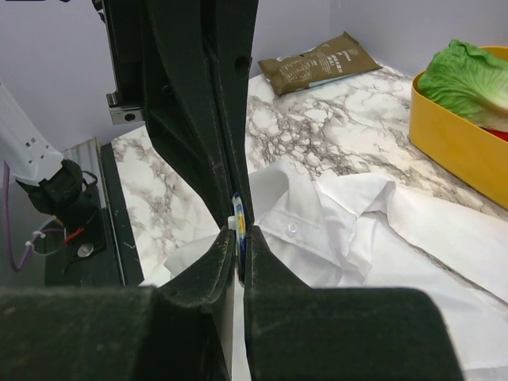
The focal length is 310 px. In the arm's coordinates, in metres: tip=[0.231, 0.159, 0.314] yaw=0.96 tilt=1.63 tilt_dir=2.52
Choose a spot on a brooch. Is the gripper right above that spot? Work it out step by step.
Brooch: pixel (237, 225)
Spot straight below the gripper: below the picture
Error right in the picture ≈ -0.001 m
Error up in the picture ≈ 0.002 m
Picture right, in the arm's axes = (cos(yaw), sin(yaw)) = (cos(0.96), sin(0.96)) = (0.574, 0.819)
Picture up, in the arm's axes = (-sin(yaw), cos(yaw)) = (-0.819, 0.574)
Move = error right × picture right + error up × picture up = -0.001 × (0.574, 0.819) + 0.002 × (-0.819, 0.574) = (-0.002, 0.000) m
New position = tip + move = (0.231, 0.159) + (-0.002, 0.000) = (0.229, 0.159) m
Distance to move = √((-0.002)² + 0.000²) = 0.002 m
Lined up (within 0.02 m)? 0.002 < 0.02, so yes
